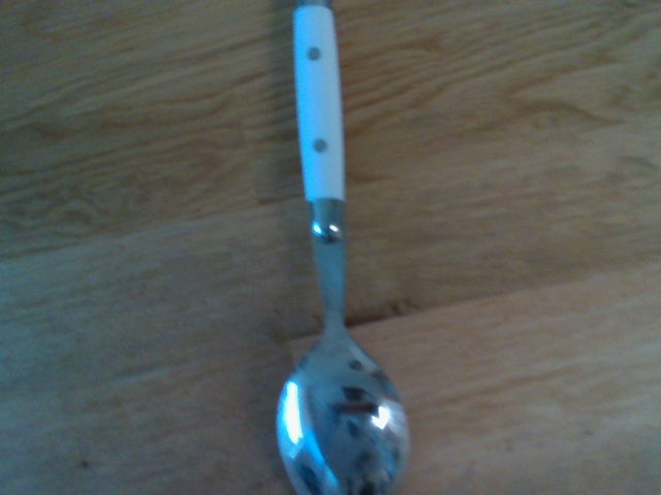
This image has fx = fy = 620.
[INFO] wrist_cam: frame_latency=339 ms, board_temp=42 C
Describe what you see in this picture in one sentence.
A shiny metal spoon with a white riveted handle lies on a wooden surface with visible grain.
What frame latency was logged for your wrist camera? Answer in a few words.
339 ms
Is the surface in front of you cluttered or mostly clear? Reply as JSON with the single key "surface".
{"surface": "mostly clear"}
Quick one: depth of the point at [383, 25]? No need to be exact.
10 in
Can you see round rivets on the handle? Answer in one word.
Yes
